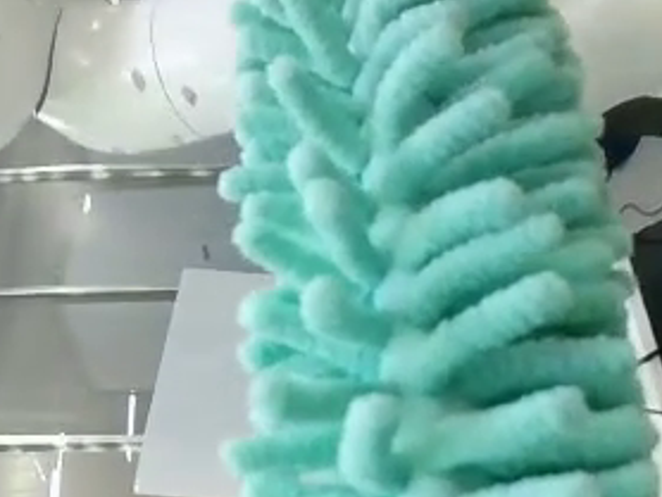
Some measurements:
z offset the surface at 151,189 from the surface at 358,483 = 3.0 meters.
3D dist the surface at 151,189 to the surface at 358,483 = 3.1 meters.
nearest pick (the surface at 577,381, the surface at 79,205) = The surface at 577,381.
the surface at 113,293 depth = 2.9 meters.
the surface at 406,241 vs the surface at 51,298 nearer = The surface at 406,241.
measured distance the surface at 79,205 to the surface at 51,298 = 0.4 meters.
